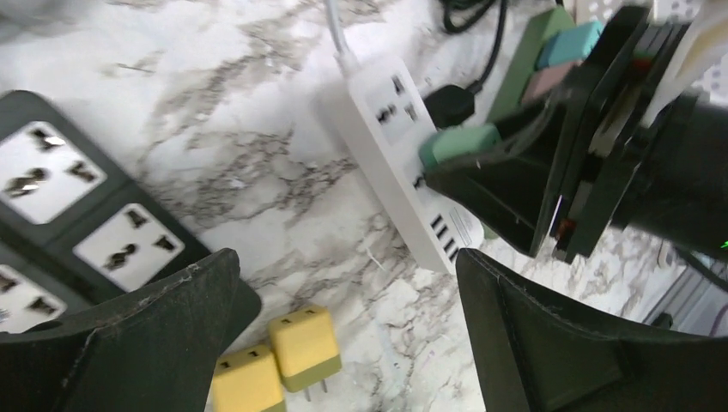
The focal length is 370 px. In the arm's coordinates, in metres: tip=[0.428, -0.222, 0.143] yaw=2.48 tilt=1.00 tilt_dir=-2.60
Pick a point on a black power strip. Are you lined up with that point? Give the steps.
Black power strip: at (51, 180)
Going straight down, the gripper lands at: (267, 243)
Gap right in the image ≈ -0.108 m
Gap up in the image ≈ 0.033 m
Image right, in the arm's axes = (cos(yaw), sin(yaw)) = (cos(2.48), sin(2.48)) = (-0.789, 0.614)
Image up, in the arm's axes = (-sin(yaw), cos(yaw)) = (-0.614, -0.789)
Move = gap right × image right + gap up × image up = -0.108 × (-0.789, 0.614) + 0.033 × (-0.614, -0.789) = (0.065, -0.092) m
Target = tip + move = (0.428, -0.222) + (0.065, -0.092) = (0.493, -0.314) m
Length of the move = √(0.065² + (-0.092)²) = 0.113 m
Lined up (within 0.02 m)? 0.113 ≥ 0.02, so no
